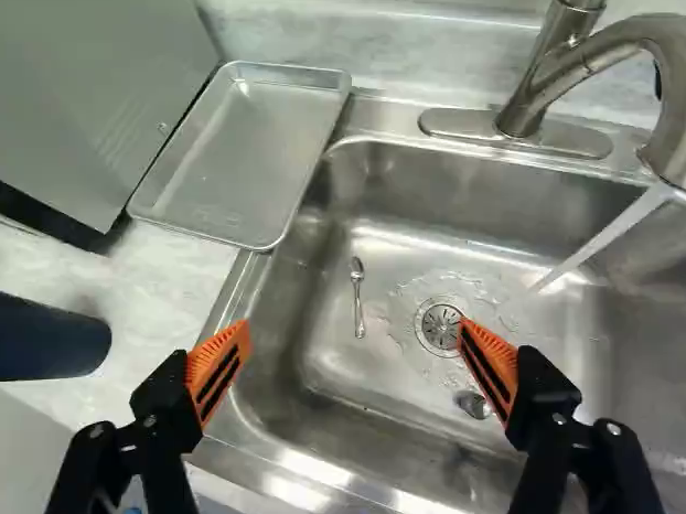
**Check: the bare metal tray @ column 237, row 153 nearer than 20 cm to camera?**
Nope.

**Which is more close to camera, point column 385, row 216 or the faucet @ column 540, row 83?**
The faucet @ column 540, row 83.

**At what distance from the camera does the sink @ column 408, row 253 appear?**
Roughly 50.5 cm.

